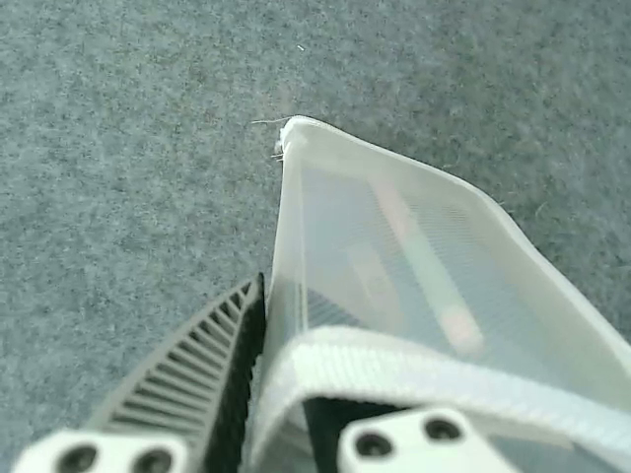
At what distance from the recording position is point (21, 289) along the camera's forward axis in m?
0.248

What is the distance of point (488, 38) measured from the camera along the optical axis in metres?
0.313

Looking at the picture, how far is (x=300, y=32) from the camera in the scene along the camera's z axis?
0.293 meters

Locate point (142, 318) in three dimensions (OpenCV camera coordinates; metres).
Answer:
(-0.099, 0.046, 0.255)

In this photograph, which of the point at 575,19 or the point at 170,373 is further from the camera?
the point at 575,19

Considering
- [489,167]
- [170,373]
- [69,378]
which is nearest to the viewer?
[170,373]

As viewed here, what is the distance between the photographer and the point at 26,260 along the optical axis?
0.819ft

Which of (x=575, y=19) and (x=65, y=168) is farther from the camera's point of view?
(x=575, y=19)

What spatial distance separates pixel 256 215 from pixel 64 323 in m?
0.123

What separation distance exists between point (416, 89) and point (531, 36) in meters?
0.098

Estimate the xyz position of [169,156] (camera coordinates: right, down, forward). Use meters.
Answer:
(-0.088, -0.050, 0.267)

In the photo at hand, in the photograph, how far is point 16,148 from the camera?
0.255m

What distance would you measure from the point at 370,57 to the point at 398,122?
0.158ft

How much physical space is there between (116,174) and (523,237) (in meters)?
0.258

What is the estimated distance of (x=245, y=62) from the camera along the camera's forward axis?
0.284m

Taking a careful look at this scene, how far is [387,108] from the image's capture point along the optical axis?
11.65 inches

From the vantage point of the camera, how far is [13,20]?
264mm
